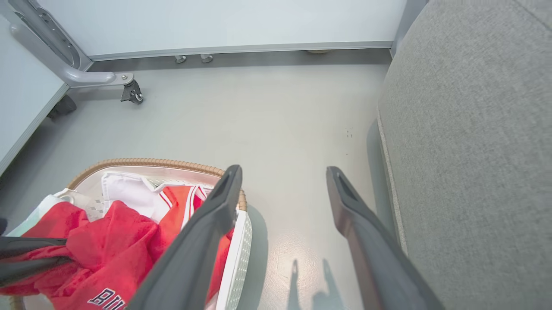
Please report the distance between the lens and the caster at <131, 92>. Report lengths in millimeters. Depth: 591 mm.
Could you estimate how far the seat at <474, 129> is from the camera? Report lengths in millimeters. Looks like 161 mm.
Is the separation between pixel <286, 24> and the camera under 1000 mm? yes
